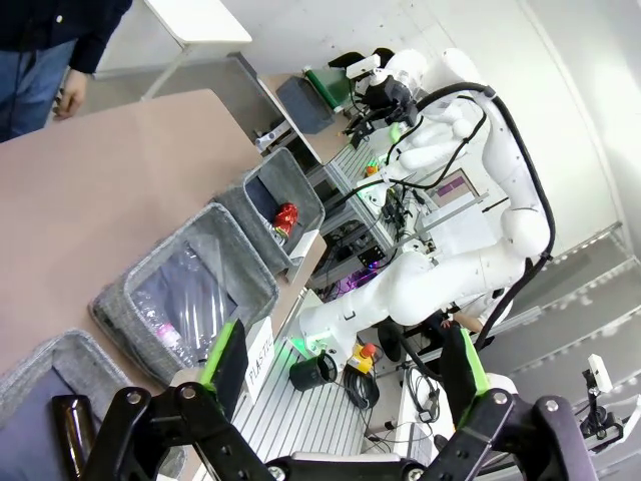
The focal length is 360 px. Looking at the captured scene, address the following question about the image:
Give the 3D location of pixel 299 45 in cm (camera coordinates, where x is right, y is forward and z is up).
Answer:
(-19.2, 304.4, 187.2)

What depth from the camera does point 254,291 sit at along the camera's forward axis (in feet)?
2.297

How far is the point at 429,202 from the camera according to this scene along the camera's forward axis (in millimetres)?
2658

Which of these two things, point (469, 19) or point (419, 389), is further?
point (469, 19)

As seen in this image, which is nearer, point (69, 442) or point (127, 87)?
point (69, 442)

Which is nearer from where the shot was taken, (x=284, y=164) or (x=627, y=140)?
(x=284, y=164)

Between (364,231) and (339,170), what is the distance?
21.99 inches

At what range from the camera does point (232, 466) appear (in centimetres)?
7.1

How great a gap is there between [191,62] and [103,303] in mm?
2798

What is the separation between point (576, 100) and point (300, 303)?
10.212 ft

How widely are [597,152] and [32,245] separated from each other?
385.2 centimetres

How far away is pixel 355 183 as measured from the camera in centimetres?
203.2

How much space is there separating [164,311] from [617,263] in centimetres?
365.5

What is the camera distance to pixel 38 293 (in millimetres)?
395

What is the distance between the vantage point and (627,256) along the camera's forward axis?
8.346 feet

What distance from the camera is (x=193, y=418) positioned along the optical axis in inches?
3.37

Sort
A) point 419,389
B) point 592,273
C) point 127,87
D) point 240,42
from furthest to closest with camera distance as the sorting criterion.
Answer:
point 592,273, point 127,87, point 240,42, point 419,389

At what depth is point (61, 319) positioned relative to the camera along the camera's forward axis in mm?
410

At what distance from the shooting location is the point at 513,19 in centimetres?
235.6

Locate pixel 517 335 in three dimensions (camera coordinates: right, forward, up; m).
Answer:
(1.783, 2.895, -0.808)

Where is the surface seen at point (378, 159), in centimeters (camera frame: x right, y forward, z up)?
(40.0, 245.5, 59.7)

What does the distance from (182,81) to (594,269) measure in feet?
12.927

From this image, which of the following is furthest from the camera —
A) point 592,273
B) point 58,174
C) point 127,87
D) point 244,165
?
point 592,273
